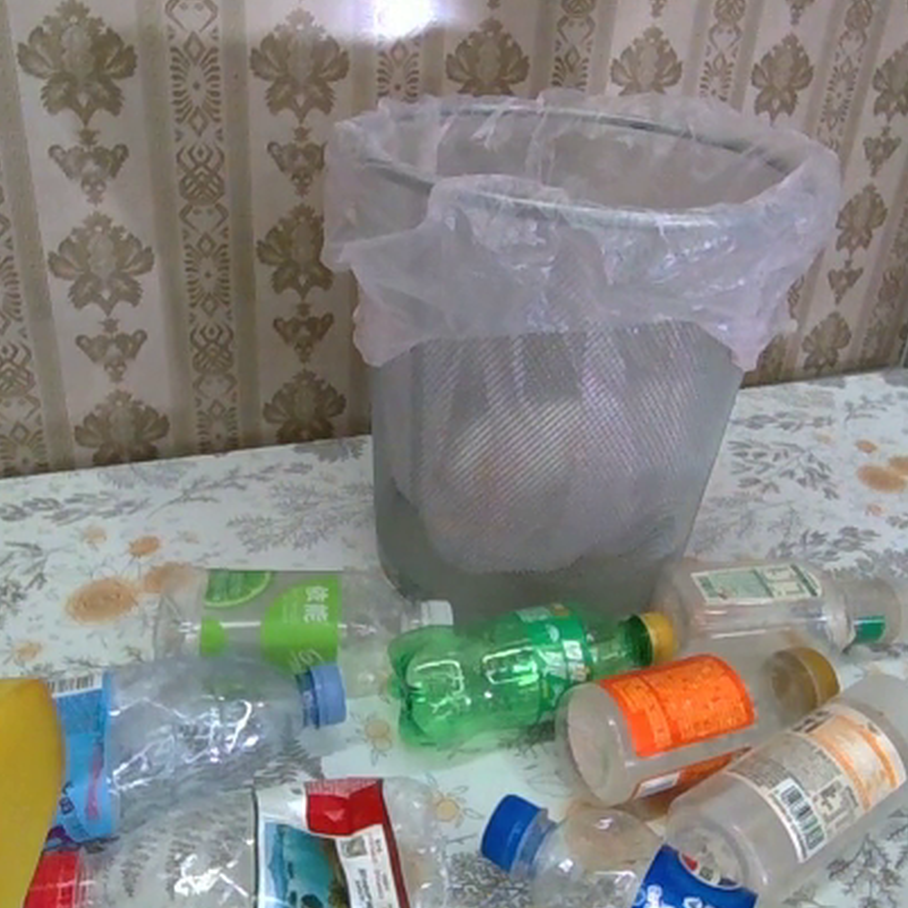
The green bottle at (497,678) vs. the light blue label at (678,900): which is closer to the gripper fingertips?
the light blue label
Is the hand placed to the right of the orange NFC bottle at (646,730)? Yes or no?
no
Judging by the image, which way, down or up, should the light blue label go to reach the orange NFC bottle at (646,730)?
up
